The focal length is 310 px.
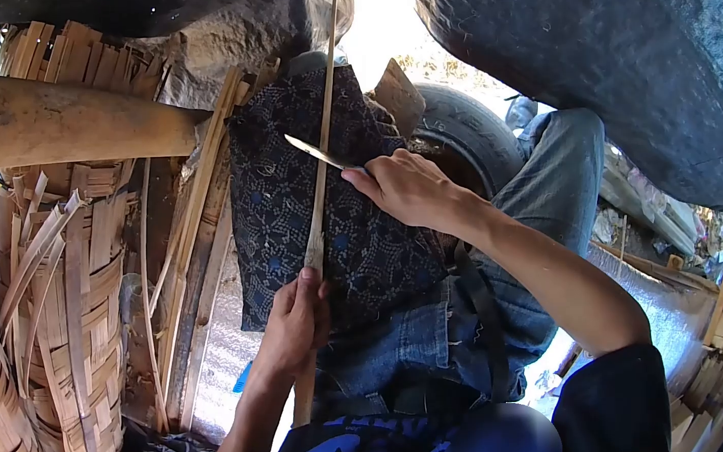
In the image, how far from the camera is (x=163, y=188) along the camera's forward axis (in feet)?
1.699

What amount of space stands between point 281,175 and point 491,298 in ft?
0.969

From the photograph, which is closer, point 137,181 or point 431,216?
point 431,216

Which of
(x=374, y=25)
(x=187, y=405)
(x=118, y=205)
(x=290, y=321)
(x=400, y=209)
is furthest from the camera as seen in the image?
(x=374, y=25)

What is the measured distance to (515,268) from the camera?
0.277 m

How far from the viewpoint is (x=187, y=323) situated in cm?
51.9

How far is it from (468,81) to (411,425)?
100.6 centimetres

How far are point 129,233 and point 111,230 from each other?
17.4 cm

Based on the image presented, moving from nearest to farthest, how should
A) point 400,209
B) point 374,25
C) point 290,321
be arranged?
point 290,321
point 400,209
point 374,25

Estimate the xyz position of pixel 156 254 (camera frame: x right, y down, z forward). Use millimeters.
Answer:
(-406, 69, 530)

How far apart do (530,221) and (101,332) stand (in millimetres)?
713

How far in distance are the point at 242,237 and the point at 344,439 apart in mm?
275

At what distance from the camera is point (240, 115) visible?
0.380 m

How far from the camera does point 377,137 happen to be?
15.38 inches

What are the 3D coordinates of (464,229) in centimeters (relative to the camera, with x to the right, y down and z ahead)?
(10.3, 0.5, 30.1)

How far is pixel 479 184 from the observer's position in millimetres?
721

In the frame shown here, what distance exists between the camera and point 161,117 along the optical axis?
32.1cm

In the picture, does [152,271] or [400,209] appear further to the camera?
[152,271]

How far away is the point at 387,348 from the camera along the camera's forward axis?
311mm

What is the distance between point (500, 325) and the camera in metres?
0.341

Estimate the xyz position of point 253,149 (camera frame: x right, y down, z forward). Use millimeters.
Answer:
(-134, -94, 364)

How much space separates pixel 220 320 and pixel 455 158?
2.119 feet

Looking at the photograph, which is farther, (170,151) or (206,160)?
(206,160)
